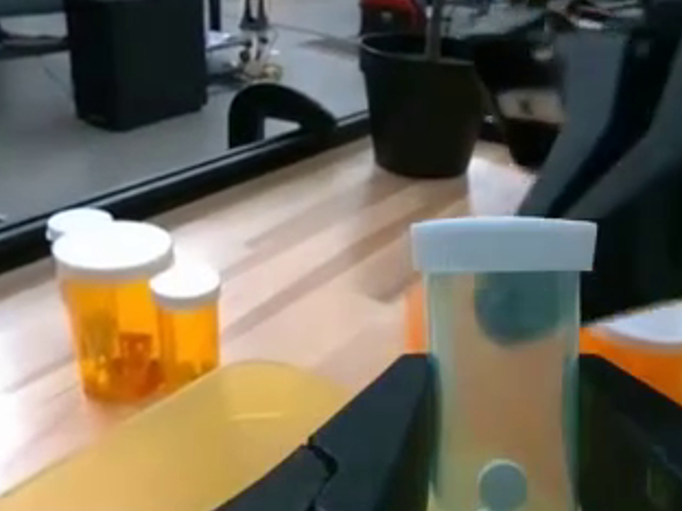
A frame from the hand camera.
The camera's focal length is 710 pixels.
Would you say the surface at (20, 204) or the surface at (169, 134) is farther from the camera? The surface at (169, 134)
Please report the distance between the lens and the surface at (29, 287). 0.411 m
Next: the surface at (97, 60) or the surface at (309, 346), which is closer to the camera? The surface at (309, 346)
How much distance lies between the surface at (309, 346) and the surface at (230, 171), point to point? 0.222 m
